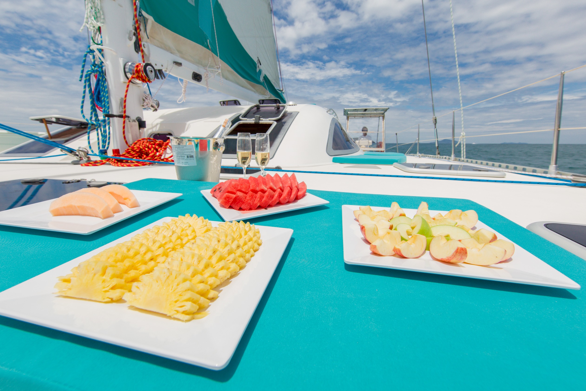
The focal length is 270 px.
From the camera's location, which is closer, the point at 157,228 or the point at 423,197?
the point at 157,228

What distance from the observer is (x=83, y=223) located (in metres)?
0.72

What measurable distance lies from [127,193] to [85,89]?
2.28 meters

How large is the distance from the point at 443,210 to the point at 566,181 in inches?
54.2

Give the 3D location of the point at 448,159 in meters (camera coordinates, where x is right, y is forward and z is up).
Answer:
(2.23, 3.85, 0.52)

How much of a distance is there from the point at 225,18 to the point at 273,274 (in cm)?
445

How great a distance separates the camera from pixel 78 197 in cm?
79

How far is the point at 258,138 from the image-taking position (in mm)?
1164

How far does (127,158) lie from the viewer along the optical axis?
2.17 meters

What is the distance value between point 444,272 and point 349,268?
173mm

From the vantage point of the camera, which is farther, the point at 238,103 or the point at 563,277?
the point at 238,103

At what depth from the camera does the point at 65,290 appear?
0.39 metres

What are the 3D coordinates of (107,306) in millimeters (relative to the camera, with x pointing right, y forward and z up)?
(-257, 374, -153)

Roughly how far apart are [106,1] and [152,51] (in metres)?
0.51

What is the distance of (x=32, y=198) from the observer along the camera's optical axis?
1048 millimetres

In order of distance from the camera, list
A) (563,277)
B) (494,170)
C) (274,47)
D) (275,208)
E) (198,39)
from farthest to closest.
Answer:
(274,47) → (198,39) → (494,170) → (275,208) → (563,277)

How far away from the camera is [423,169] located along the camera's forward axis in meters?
1.88

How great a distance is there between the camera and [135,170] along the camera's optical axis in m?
1.96

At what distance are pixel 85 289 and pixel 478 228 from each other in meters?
0.86

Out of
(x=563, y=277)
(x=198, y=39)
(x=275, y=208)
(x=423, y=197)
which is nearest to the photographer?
(x=563, y=277)

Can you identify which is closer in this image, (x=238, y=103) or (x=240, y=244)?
(x=240, y=244)

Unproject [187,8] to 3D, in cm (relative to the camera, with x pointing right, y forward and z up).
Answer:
(-124, 303, 219)

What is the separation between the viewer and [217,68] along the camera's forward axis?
11.9ft
